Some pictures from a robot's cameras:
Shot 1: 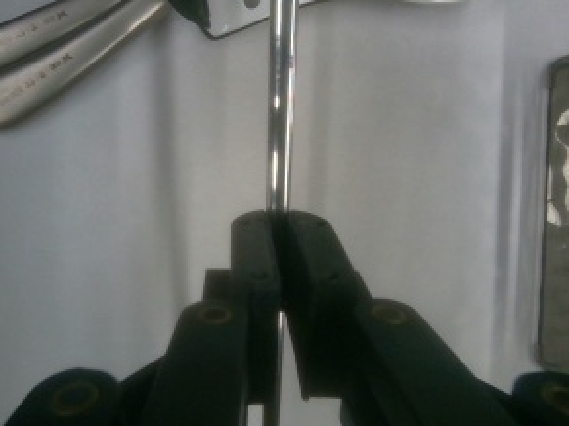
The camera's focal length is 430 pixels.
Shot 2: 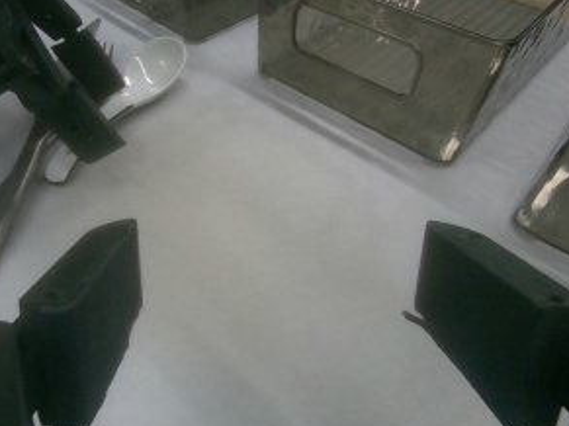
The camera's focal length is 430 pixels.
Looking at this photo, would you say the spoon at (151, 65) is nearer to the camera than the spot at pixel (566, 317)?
No.
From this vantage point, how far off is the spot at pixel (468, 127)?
237 millimeters.
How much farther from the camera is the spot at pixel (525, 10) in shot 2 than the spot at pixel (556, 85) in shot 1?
190 millimeters.
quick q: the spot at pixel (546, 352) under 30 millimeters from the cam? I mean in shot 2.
No.
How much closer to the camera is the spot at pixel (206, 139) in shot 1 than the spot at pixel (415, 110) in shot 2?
80 millimeters.
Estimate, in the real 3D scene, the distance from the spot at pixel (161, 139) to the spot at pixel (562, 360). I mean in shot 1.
201 millimeters.
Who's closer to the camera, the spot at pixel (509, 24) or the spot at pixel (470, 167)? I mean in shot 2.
The spot at pixel (470, 167).
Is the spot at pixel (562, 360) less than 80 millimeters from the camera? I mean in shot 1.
No.
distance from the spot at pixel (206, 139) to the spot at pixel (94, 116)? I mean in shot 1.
42 millimeters.
